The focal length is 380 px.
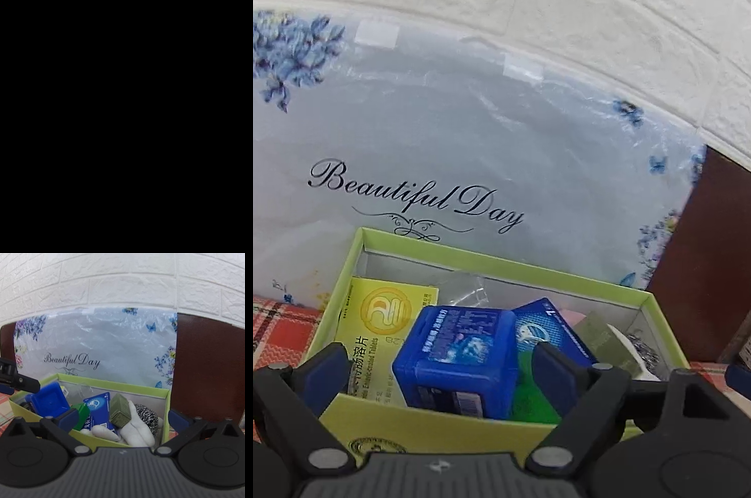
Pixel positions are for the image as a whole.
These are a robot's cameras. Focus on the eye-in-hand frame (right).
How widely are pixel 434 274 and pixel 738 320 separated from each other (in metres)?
0.402

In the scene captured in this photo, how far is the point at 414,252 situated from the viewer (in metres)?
0.304

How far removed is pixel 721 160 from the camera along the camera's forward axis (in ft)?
1.036

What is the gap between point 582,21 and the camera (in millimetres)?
259

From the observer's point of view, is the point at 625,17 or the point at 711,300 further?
the point at 711,300

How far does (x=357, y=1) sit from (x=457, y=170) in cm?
15.5

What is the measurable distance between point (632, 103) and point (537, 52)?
91 millimetres

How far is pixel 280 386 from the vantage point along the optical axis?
0.077 meters

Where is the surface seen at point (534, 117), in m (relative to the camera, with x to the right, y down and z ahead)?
(0.026, -0.097, 0.271)

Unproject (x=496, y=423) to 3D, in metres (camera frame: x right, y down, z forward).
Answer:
(0.000, 0.090, 0.181)

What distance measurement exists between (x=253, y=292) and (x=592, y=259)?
324 mm

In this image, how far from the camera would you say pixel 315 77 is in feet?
0.741

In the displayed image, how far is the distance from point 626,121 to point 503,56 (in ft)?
0.361

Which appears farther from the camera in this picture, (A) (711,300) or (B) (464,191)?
(A) (711,300)

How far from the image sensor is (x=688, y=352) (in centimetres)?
44.1

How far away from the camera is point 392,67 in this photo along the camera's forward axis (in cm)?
23.5

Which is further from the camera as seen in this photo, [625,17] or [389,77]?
[625,17]

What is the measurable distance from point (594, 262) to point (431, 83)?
8.22 inches

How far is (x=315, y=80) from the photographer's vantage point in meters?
0.227

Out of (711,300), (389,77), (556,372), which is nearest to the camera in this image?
(556,372)

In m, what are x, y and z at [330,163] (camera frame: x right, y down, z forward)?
(-0.128, -0.066, 0.259)

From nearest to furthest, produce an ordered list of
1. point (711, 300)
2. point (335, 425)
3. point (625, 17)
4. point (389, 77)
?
point (335, 425)
point (389, 77)
point (625, 17)
point (711, 300)

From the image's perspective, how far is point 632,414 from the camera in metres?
0.094
